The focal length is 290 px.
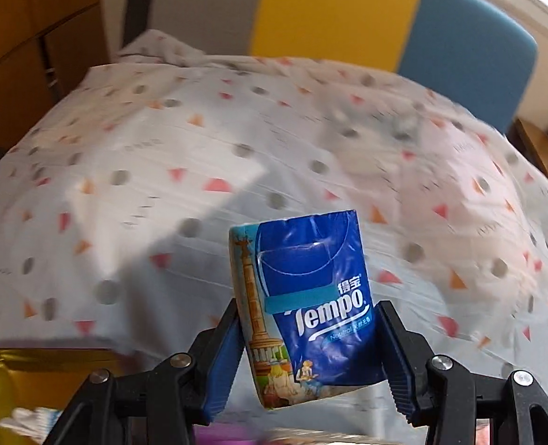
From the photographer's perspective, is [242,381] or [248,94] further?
[248,94]

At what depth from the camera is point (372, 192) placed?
46.3cm

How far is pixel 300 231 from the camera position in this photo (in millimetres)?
104

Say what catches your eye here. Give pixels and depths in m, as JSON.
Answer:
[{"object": "blue Tempo tissue pack", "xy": [307, 310], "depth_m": 0.097}, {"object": "patterned tablecloth", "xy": [124, 164], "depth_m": 0.402}]

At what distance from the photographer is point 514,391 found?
46mm

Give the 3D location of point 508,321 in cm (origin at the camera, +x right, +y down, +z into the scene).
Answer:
(34.3, 14.8, 30.4)

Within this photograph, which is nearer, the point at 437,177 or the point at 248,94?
the point at 437,177

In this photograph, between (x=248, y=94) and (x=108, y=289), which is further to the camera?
(x=248, y=94)

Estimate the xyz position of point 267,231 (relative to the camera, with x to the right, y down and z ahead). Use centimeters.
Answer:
(-0.2, 0.3, 10.4)

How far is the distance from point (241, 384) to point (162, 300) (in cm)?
13.3

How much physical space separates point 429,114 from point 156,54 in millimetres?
753

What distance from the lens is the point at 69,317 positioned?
11.17 inches

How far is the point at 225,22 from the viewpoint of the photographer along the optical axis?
2.104ft

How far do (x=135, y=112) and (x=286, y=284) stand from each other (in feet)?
1.597

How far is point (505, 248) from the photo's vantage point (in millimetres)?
334

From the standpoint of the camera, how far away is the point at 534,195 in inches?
17.91

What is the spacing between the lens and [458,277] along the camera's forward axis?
0.348 m

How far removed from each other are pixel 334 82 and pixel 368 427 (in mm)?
667
